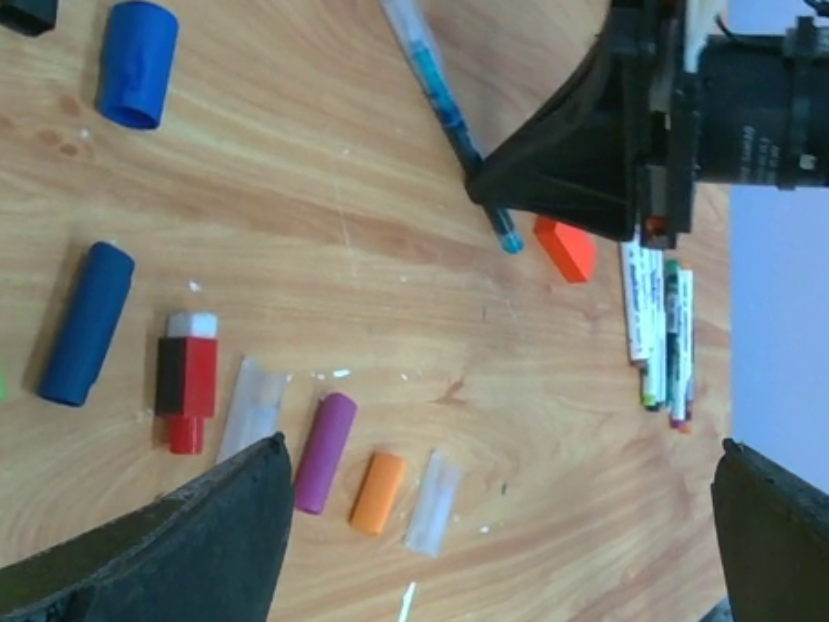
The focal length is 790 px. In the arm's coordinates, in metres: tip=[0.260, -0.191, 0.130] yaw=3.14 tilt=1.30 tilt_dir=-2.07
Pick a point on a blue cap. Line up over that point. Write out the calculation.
Blue cap: pixel (140, 26)
Spot straight below the gripper: (107, 452)
Error right in the image ≈ -0.010 m (measured in the arm's xy plane; from this camera angle, the point appears right of the landing spot)
Error up in the image ≈ 0.113 m
Image right, in the arm's axes = (cos(yaw), sin(yaw)) = (cos(3.14), sin(3.14)) = (-1.000, 0.002)
Image up, in the arm's axes = (-sin(yaw), cos(yaw)) = (-0.002, -1.000)
Move = error right × image right + error up × image up = -0.010 × (-1.000, 0.002) + 0.113 × (-0.002, -1.000) = (0.010, -0.113) m
Target = tip + move = (0.260, -0.191) + (0.010, -0.113) = (0.270, -0.304) m
Distance to move = √(0.010² + (-0.113)²) = 0.113 m
Lined up before the move (within 0.02 m)? 0.113 ≥ 0.02, so no
